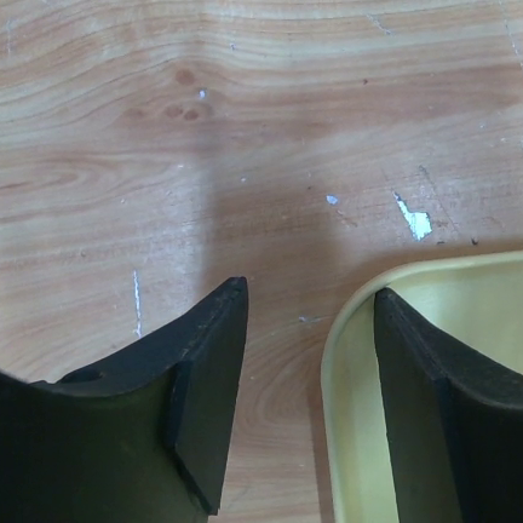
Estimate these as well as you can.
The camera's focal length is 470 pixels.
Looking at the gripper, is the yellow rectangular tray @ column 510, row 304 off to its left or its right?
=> right
